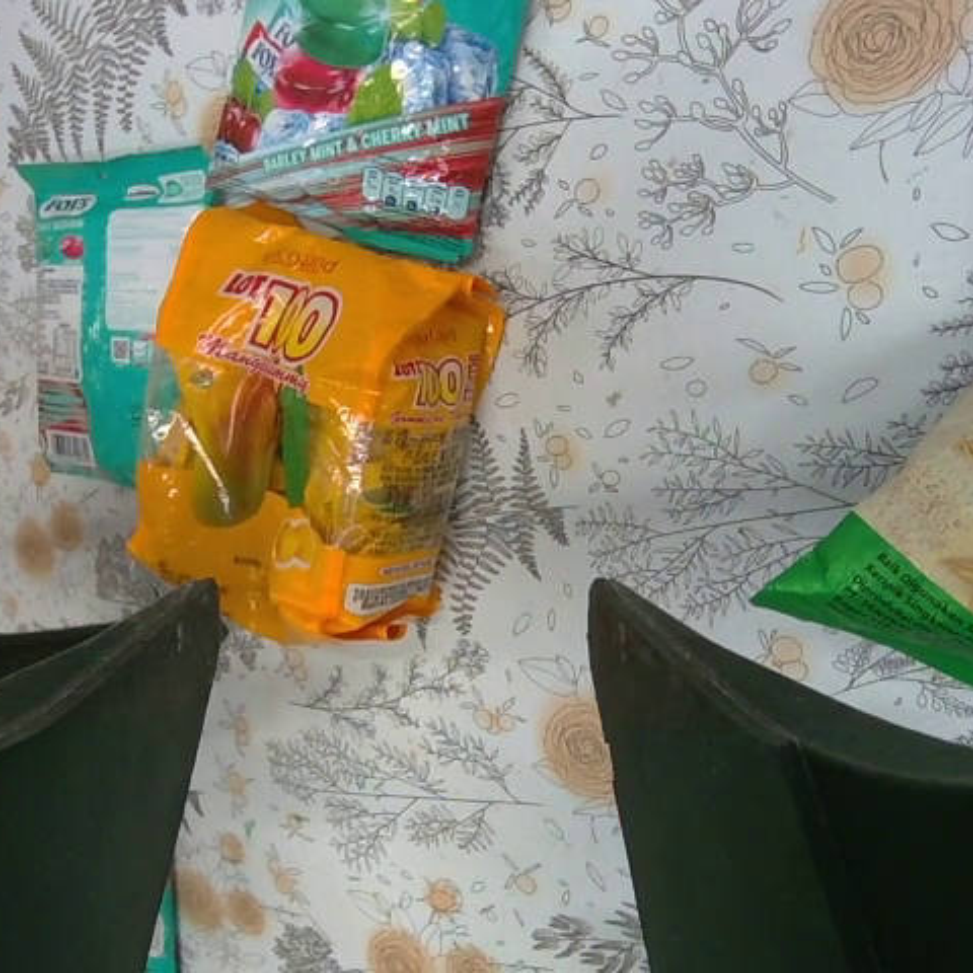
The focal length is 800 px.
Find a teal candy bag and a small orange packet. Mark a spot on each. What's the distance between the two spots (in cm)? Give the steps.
Teal candy bag: at (112, 221), depth ~ 38.7 cm
Small orange packet: at (323, 365), depth ~ 27.8 cm
Difference in the image plane ~ 14.5 cm
Depth difference = 38.7 - 27.8 = 10.9 cm
Total distance = sqrt(difference in the image plane**2 + depth difference**2) = sqrt(14.5**2 + 10.9**2) = 18.1 cm
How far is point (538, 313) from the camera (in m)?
0.304
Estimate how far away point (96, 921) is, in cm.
9.2
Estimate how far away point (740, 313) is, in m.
0.267
